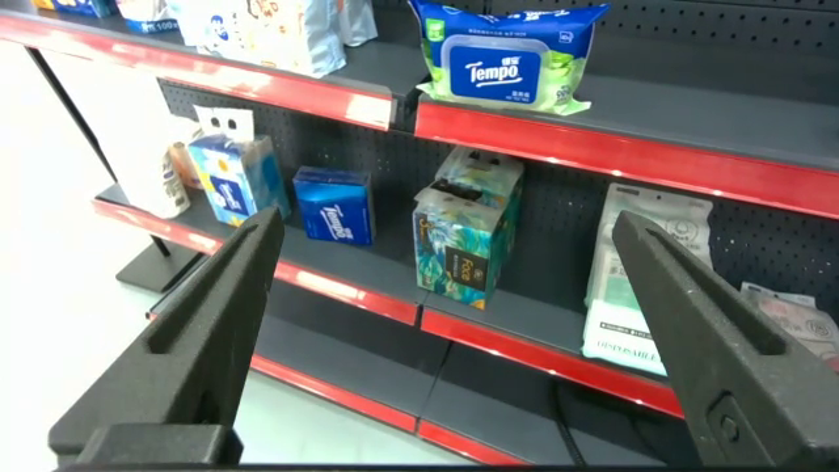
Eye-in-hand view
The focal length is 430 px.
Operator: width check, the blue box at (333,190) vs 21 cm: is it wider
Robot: No.
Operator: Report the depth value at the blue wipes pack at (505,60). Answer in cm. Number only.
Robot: 43.8
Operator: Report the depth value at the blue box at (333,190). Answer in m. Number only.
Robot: 0.798
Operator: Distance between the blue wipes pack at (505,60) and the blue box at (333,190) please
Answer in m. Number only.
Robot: 0.444
